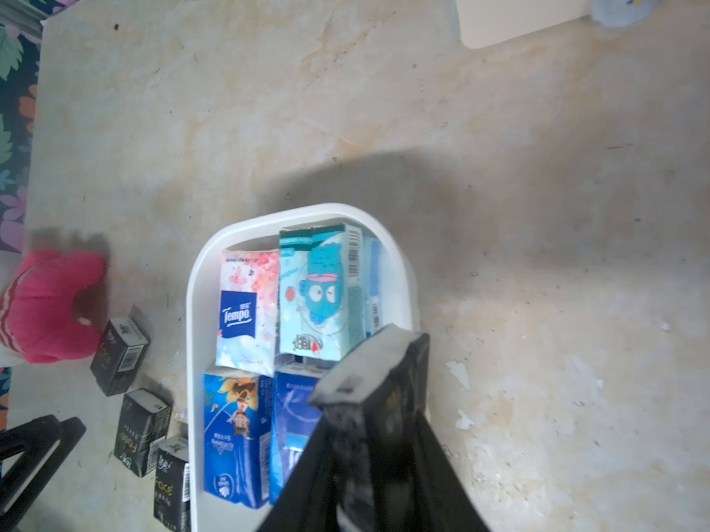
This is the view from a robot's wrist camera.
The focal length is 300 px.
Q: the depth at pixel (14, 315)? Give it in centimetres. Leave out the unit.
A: 30.0
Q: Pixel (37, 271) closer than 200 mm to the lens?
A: No
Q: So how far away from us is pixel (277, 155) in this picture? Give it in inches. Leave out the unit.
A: 10.6
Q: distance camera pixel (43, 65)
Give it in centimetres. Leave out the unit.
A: 46.7
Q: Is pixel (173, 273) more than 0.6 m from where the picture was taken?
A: No
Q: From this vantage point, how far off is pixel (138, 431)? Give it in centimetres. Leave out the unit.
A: 29.4
